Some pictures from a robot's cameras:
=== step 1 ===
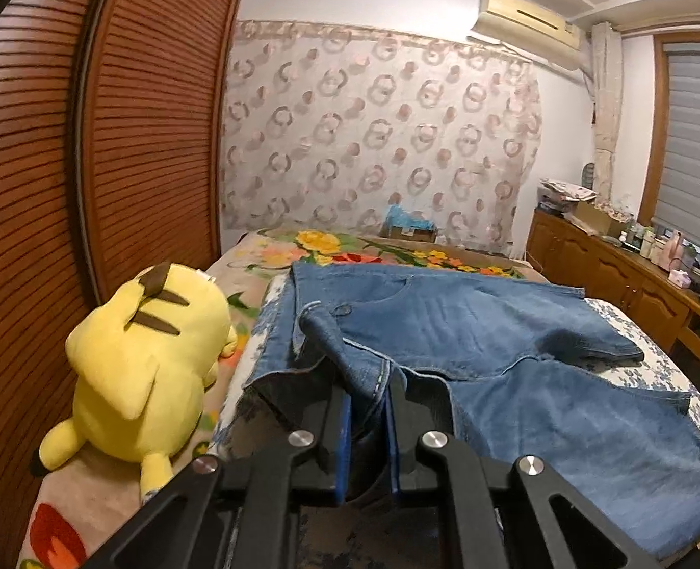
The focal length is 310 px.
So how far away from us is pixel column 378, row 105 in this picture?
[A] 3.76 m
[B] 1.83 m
B

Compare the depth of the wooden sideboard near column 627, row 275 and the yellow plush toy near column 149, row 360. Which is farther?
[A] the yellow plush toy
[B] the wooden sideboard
B

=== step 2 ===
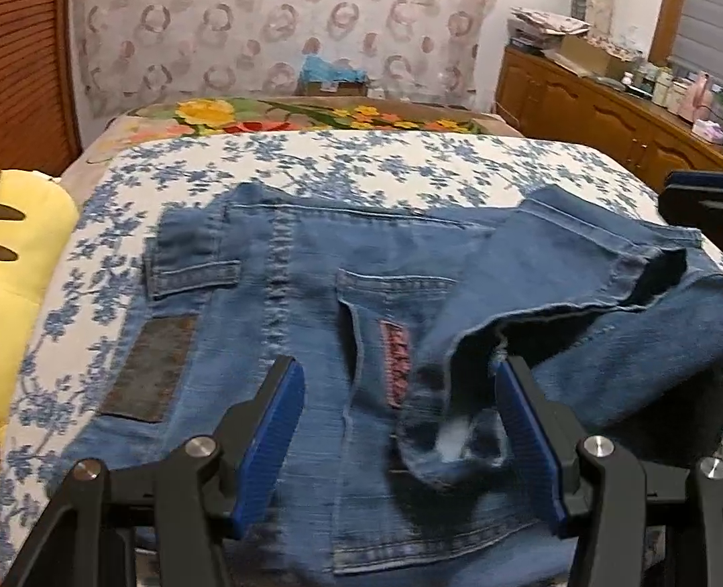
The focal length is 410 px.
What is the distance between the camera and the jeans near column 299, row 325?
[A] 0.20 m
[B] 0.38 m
A

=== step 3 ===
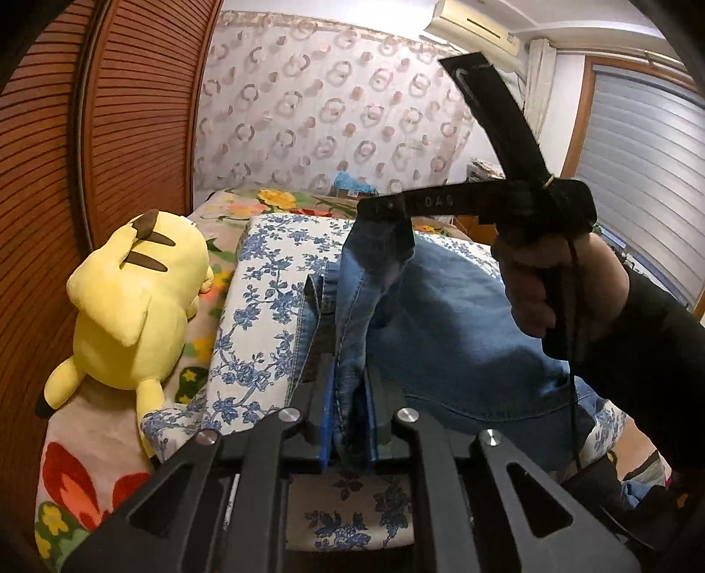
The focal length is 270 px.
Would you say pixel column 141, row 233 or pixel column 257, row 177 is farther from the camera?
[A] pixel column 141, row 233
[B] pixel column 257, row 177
B

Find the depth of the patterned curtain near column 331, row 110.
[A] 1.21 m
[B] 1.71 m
B

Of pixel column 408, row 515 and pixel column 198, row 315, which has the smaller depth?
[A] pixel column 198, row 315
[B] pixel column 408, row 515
B

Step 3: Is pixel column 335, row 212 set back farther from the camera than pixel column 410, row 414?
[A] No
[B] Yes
B

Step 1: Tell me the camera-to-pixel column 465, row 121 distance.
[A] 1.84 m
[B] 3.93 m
A

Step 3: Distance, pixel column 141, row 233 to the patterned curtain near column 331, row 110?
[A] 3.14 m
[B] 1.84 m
B

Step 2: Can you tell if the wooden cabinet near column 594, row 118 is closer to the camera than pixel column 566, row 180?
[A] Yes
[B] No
B

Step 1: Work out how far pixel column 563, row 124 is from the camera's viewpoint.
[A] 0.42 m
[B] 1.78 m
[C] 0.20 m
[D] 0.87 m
B

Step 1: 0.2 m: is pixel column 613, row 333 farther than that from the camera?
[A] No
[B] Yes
B

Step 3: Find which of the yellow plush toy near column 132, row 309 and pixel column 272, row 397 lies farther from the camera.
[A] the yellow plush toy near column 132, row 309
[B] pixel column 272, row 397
A

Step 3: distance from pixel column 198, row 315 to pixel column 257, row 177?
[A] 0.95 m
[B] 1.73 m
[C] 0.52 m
B

